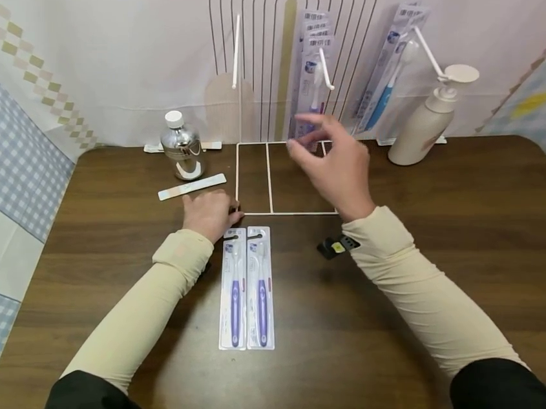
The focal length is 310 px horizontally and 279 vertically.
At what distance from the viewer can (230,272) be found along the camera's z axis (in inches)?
20.56

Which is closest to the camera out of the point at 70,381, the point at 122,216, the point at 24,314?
the point at 70,381

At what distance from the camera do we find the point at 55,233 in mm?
553

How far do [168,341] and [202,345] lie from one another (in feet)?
0.174

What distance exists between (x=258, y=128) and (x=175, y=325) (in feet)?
1.523

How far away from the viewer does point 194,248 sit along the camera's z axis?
42.8cm

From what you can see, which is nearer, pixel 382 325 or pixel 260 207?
pixel 382 325

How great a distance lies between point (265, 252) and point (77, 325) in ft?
1.103

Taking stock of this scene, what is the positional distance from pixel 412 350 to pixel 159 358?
0.374m

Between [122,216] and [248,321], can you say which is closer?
[248,321]

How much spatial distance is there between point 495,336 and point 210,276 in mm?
376

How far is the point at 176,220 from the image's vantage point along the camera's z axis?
582mm

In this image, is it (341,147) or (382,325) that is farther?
(382,325)

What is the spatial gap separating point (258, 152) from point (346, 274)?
0.338 meters

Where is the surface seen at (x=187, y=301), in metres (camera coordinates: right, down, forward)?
(-0.142, 0.180, 0.493)

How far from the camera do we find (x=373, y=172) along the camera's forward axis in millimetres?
689

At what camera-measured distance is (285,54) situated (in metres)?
0.541

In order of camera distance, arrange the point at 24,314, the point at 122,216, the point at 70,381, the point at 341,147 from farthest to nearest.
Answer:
the point at 122,216
the point at 24,314
the point at 341,147
the point at 70,381

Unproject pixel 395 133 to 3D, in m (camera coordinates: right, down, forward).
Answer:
(0.260, -0.169, 0.717)

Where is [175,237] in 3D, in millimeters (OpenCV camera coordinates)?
(-143, 54, 437)

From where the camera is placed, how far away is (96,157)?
679 millimetres

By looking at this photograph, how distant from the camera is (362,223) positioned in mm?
381

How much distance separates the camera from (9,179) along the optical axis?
45.0cm
